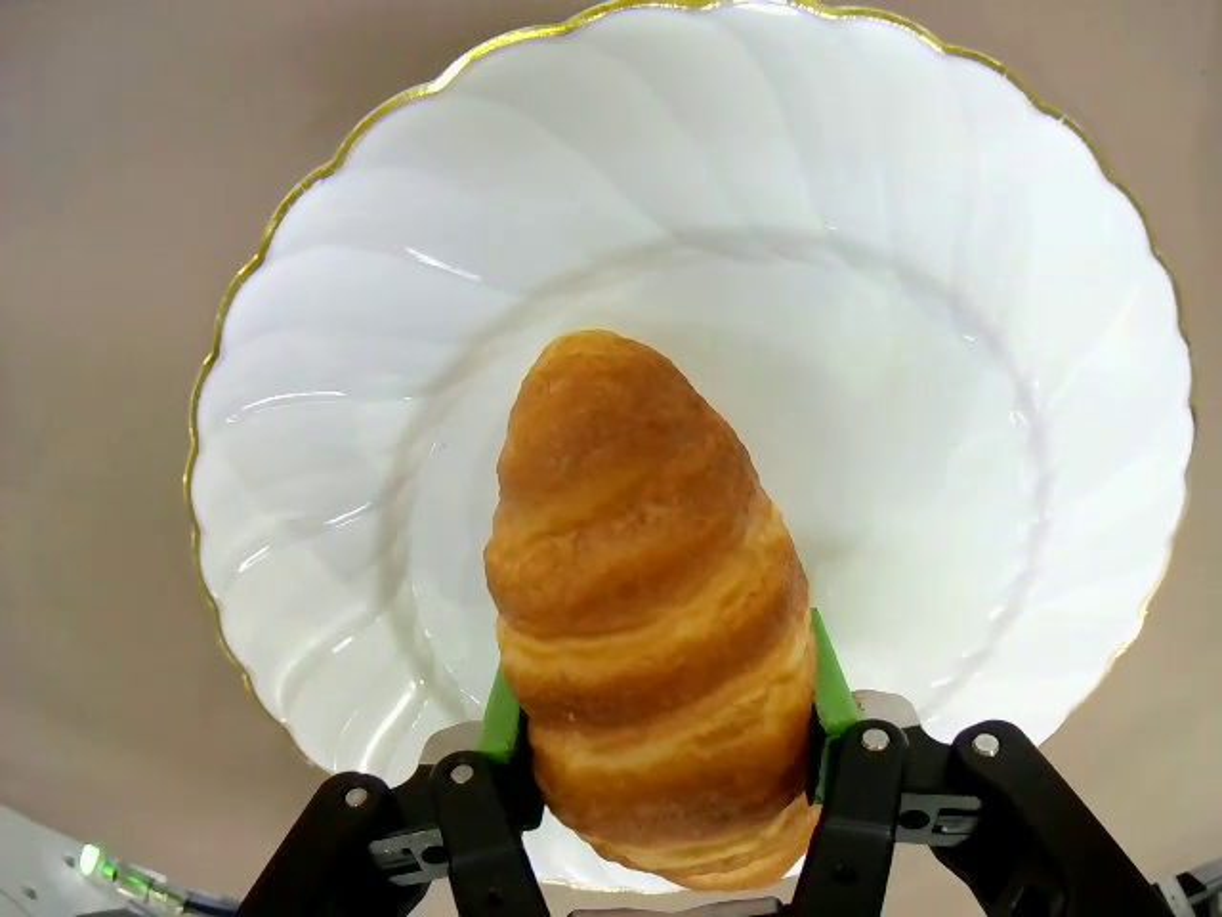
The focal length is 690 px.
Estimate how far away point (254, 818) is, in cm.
20.0
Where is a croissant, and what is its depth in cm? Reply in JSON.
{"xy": [652, 610], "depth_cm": 10.2}
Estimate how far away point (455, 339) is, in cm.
11.0
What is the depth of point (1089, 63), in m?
0.094
